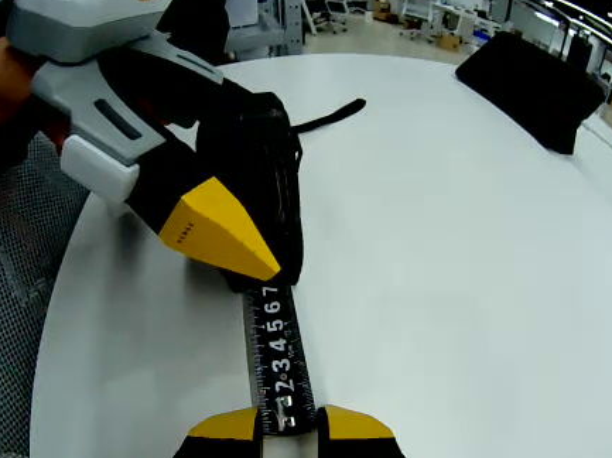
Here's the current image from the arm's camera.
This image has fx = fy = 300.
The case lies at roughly 128 mm from the camera.
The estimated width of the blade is 24 mm.
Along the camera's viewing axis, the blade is 132 mm out.
